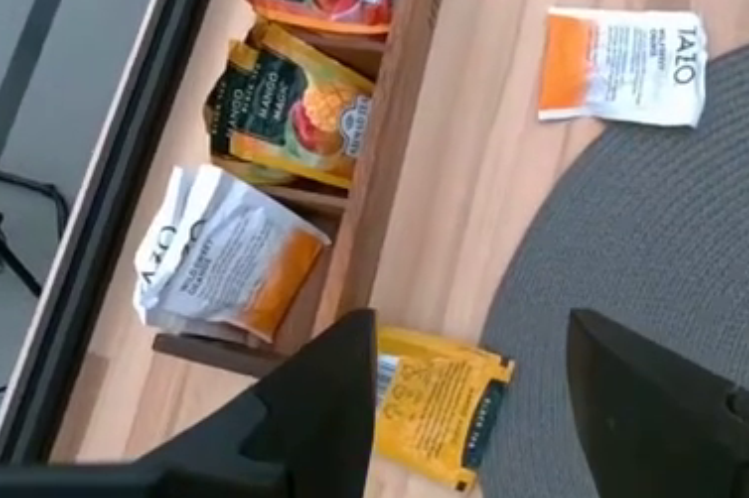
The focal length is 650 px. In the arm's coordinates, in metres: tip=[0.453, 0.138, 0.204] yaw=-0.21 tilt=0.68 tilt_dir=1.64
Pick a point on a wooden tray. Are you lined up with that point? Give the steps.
Wooden tray: at (382, 106)
Spot straight below the gripper: (533, 397)
Error right in the image ≈ -0.059 m
Error up in the image ≈ 0.129 m
Image right, in the arm's axes = (cos(yaw), sin(yaw)) = (cos(-0.21), sin(-0.21)) = (0.978, -0.208)
Image up, in the arm's axes = (-sin(yaw), cos(yaw)) = (0.208, 0.978)
Move = error right × image right + error up × image up = -0.059 × (0.978, -0.208) + 0.129 × (0.208, 0.978) = (-0.031, 0.138) m
Target = tip + move = (0.453, 0.138) + (-0.031, 0.138) = (0.422, 0.276) m
Distance to move = √((-0.031)² + 0.138²) = 0.141 m
Lined up (within 0.02 m)? 0.141 ≥ 0.02, so no
